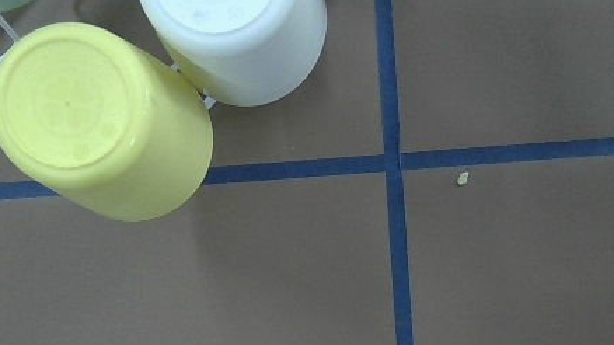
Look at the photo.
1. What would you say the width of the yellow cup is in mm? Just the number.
58
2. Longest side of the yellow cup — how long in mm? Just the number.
95
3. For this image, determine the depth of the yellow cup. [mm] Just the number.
223
